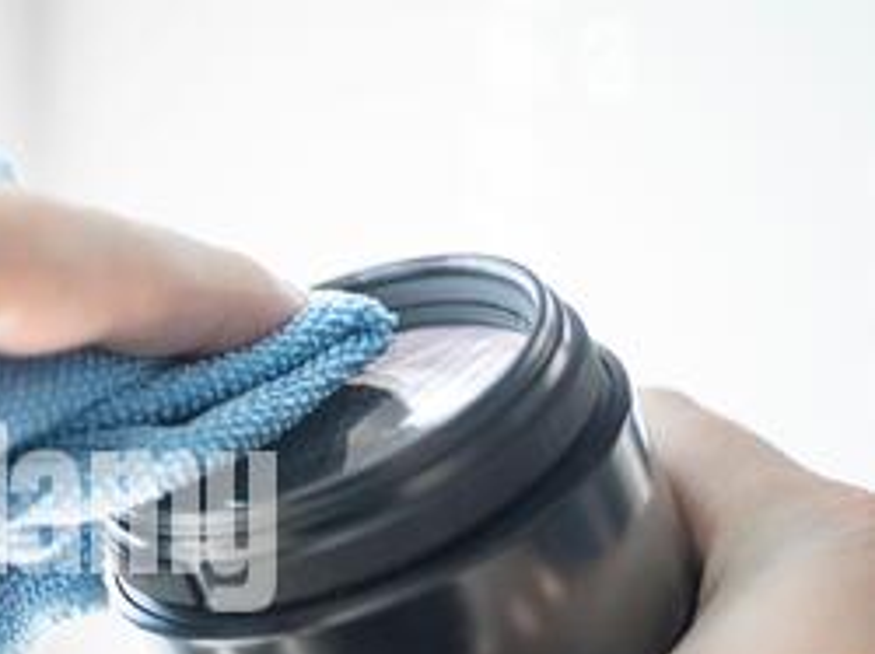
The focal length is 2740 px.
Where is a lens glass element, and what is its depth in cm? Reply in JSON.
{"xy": [397, 400], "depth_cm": 42.5}
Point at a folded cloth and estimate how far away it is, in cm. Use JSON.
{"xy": [47, 522], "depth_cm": 39.8}
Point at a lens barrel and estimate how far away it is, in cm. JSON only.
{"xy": [418, 592], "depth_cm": 39.0}
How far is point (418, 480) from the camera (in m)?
0.391
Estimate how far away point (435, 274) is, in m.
0.447
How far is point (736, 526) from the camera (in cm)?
43.6
